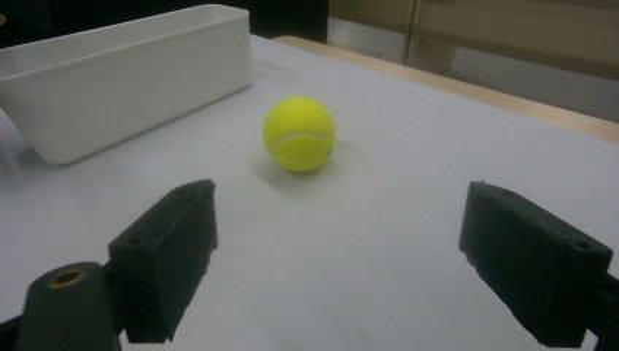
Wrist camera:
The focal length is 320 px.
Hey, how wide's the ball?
Approximately 0.062 m.
